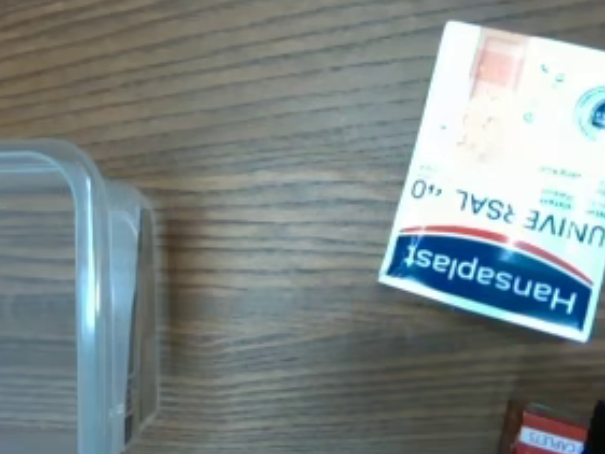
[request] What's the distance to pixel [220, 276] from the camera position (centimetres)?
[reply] approx. 32 cm
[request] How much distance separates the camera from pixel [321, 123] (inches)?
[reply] approx. 12 in
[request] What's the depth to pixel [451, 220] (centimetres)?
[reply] approx. 27 cm
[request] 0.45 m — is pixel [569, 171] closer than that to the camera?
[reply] yes
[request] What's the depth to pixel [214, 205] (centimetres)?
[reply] approx. 32 cm
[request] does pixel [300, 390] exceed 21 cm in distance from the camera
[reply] yes
